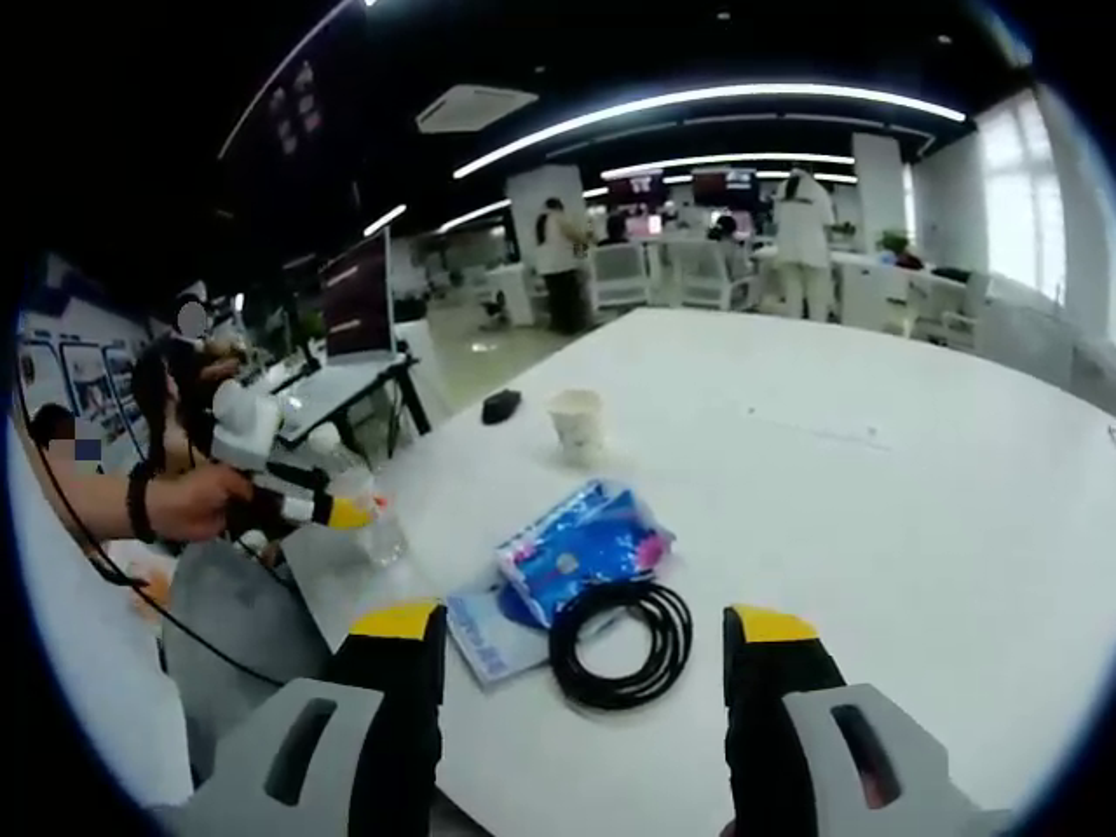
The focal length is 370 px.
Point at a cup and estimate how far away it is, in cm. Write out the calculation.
Pixel: (576, 408)
Endpoints: (576, 389), (576, 466)
Apparent span = 466 - 389 = 77 px
Actual span: about 10.3 cm
Distance = focal length * actual span / apparent span = 370 * 10.3 / 77 = 49.5 cm
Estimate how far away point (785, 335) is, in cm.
79.8
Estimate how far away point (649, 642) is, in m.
0.26
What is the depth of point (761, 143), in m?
3.68
